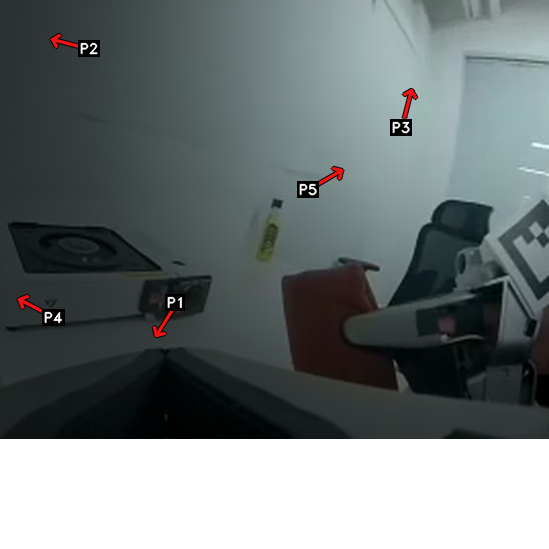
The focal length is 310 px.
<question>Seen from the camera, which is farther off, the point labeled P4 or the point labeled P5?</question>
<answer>the point labeled P5</answer>
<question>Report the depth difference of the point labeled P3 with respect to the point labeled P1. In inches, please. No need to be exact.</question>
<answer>~69 in</answer>
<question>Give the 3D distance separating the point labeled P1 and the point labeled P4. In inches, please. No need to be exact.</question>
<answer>~8 in</answer>
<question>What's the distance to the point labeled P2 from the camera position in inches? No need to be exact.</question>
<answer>~17 in</answer>
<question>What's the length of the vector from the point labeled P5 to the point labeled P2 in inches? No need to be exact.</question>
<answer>~50 in</answer>
